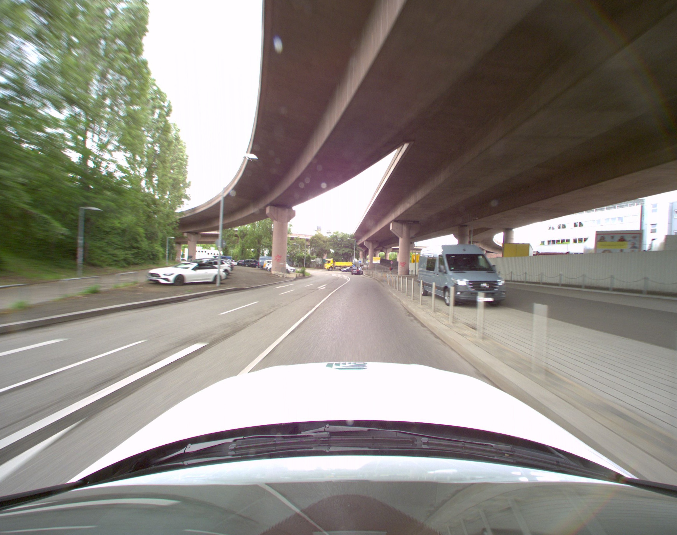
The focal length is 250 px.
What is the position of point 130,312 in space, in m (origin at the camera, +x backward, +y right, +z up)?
(-8.02, -6.72, -1.46)

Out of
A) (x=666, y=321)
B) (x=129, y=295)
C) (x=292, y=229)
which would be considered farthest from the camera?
(x=292, y=229)

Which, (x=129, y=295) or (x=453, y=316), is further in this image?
(x=129, y=295)

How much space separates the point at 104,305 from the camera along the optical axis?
324 inches

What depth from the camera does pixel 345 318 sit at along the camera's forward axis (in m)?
7.34

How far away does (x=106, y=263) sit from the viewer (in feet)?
67.1

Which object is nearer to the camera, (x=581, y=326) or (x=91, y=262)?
(x=581, y=326)

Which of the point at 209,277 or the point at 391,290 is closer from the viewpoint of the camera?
the point at 391,290

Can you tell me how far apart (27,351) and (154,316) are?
312 cm

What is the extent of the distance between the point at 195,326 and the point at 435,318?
6.12m

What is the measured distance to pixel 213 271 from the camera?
17.2 meters

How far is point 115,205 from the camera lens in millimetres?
17803

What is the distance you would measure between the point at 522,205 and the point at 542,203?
84.7 inches

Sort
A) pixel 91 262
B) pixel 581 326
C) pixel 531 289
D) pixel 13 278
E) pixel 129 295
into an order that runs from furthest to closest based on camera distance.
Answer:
1. pixel 91 262
2. pixel 531 289
3. pixel 13 278
4. pixel 129 295
5. pixel 581 326

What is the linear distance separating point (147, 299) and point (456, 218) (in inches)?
2055

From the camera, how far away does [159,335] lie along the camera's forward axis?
18.0 ft

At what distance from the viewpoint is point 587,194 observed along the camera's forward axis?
87.1ft

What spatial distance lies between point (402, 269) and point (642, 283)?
103 feet

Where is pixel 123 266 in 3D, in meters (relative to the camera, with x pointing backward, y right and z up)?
(-24.30, -21.04, -0.07)

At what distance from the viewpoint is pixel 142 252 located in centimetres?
2990

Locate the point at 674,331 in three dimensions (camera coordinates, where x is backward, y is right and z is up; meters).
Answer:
(-5.89, 7.71, -1.50)

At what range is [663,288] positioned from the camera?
1547cm

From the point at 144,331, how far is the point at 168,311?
2.81m
